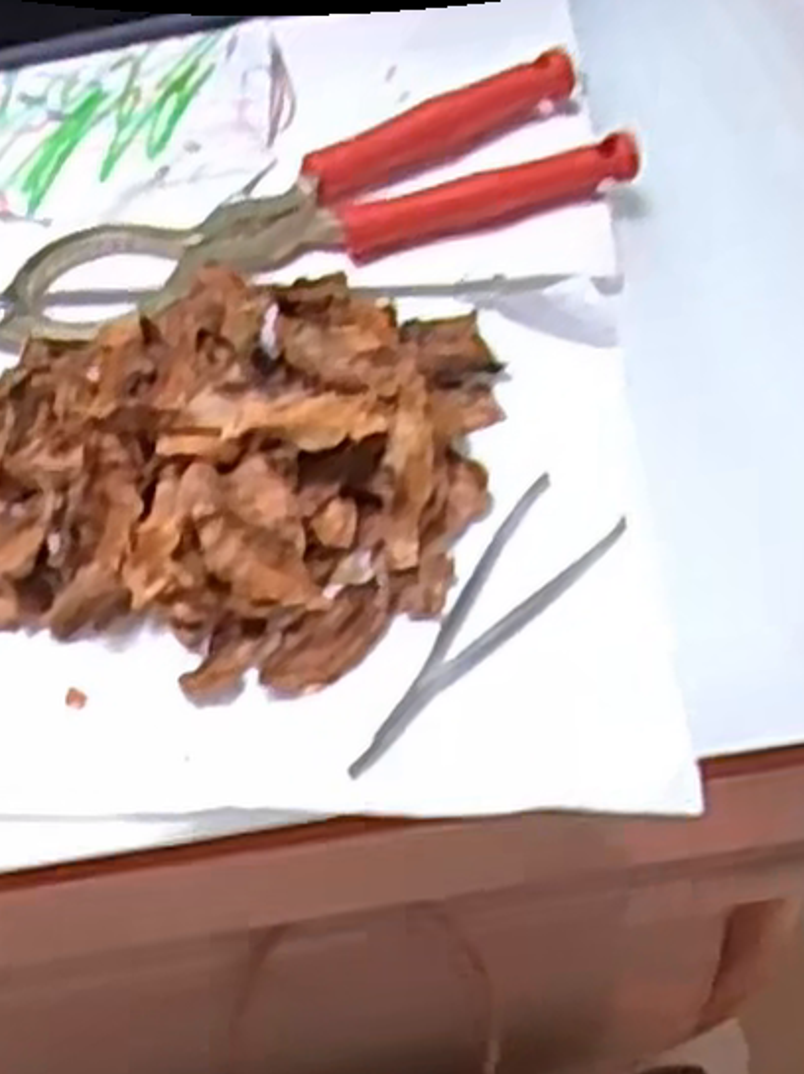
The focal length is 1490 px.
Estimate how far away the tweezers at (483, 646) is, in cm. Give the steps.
Edges: (370, 768), (623, 517)
Real size parallel to the image plane: about 7.1 cm
Size in pixels = sqrt((623 - 370)^2 + (768 - 517)^2) = 356 px
Distance from the camera = focal length * real size / size in pixels = 1490 * 7.1 / 356 = 29.7 cm
